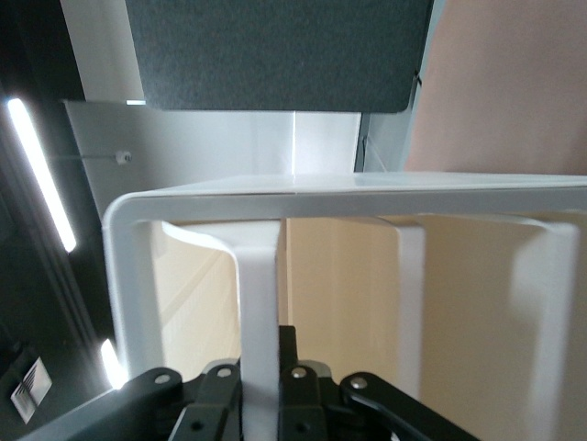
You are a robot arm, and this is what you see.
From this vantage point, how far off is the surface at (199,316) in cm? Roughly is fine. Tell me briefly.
Maybe 22 cm.

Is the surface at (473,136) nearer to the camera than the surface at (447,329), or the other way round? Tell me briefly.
The surface at (447,329).

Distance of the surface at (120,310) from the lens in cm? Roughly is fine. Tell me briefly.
Roughly 16 cm.

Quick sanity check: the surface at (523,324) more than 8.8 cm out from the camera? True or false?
True.

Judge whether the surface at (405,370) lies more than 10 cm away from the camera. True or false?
True.

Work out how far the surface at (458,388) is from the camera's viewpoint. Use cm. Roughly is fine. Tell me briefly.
Somewhere near 22 cm.

